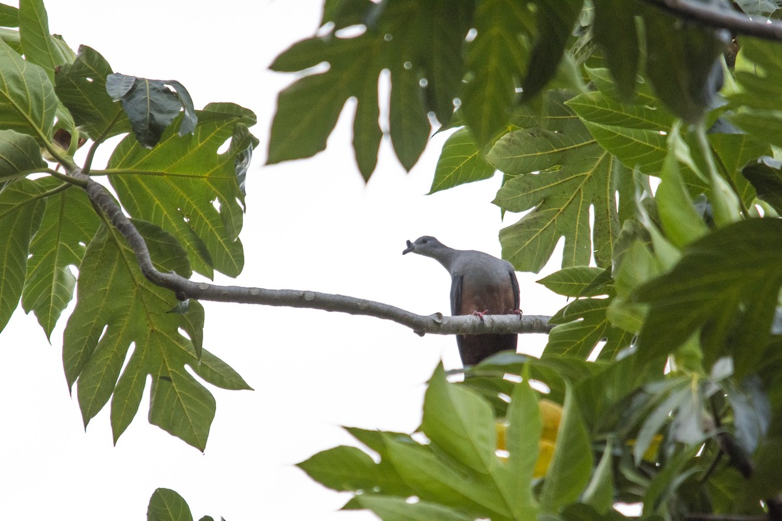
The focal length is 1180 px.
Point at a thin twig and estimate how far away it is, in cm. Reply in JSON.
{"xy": [298, 296], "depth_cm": 228.4}
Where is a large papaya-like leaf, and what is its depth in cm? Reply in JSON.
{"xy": [150, 337], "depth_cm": 270.1}
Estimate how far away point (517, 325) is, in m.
2.826
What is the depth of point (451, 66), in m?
1.619
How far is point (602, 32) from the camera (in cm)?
154.0
